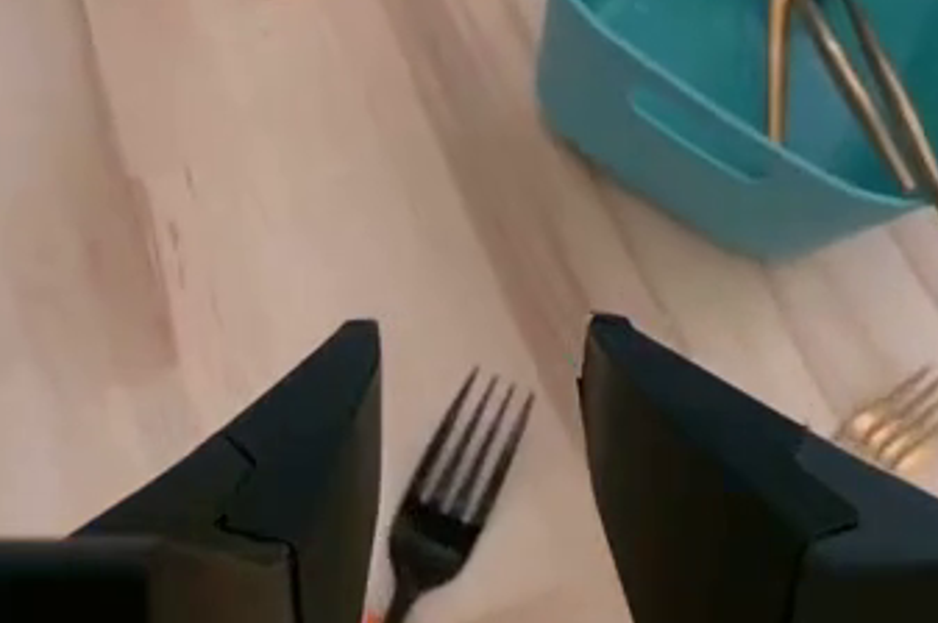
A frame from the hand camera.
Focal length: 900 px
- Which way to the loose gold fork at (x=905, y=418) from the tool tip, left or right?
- Right
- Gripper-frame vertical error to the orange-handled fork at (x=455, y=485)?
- Down 12.8 centimetres
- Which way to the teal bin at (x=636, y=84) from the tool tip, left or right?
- Right
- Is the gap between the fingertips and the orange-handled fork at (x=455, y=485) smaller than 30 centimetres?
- Yes
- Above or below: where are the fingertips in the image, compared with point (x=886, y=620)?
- Above
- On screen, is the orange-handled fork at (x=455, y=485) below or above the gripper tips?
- Below
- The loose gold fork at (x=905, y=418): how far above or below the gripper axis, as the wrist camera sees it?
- Down 11.8 centimetres
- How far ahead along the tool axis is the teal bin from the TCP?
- ~17.1 centimetres
